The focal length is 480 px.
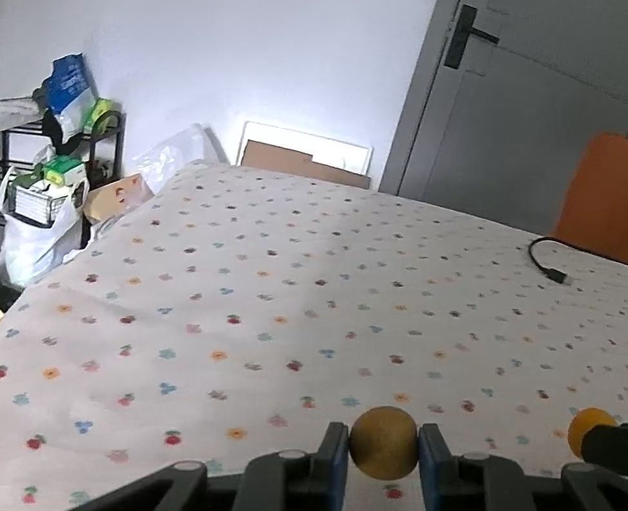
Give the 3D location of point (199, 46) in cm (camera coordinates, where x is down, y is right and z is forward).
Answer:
(-73.8, -42.0, 154.7)

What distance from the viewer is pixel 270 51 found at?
1541mm

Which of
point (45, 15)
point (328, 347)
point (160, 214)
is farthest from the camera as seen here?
point (45, 15)

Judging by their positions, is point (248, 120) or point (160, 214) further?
point (248, 120)

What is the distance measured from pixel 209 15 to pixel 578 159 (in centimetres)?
141.9

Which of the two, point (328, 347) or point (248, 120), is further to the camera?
point (248, 120)

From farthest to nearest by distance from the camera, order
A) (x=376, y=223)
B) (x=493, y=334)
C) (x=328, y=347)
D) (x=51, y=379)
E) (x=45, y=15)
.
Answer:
(x=45, y=15)
(x=376, y=223)
(x=493, y=334)
(x=328, y=347)
(x=51, y=379)

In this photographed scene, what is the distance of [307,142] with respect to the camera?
65.09 inches

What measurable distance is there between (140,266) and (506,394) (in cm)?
22.4

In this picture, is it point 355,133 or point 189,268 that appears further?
point 355,133

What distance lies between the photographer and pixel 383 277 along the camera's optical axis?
0.33m

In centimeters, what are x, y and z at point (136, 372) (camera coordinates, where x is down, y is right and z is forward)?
(4.9, -8.0, 19.9)

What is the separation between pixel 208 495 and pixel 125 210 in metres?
1.61

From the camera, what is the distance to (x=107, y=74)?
1601 millimetres

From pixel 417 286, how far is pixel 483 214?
1472mm

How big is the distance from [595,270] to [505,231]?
0.11 meters

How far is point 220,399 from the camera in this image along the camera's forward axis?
196 mm

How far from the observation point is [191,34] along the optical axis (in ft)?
5.02

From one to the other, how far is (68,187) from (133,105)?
453 mm

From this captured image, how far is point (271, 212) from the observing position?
396 millimetres

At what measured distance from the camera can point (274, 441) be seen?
0.593 feet

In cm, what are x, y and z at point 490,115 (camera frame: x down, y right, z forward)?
(-50.2, 59.1, 153.9)

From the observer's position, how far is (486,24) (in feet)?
4.64
